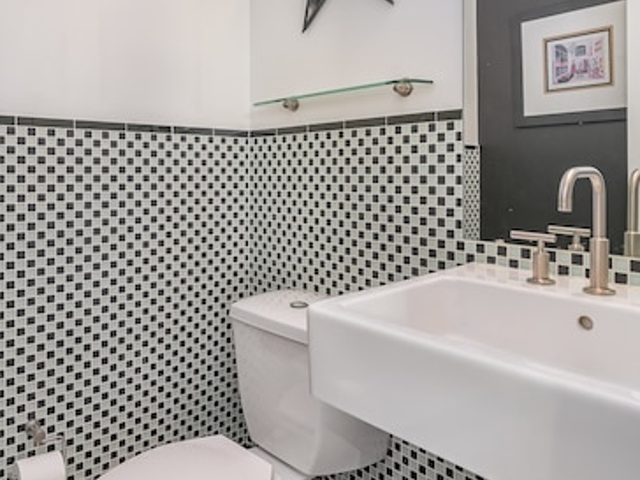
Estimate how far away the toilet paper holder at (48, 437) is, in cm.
131.6
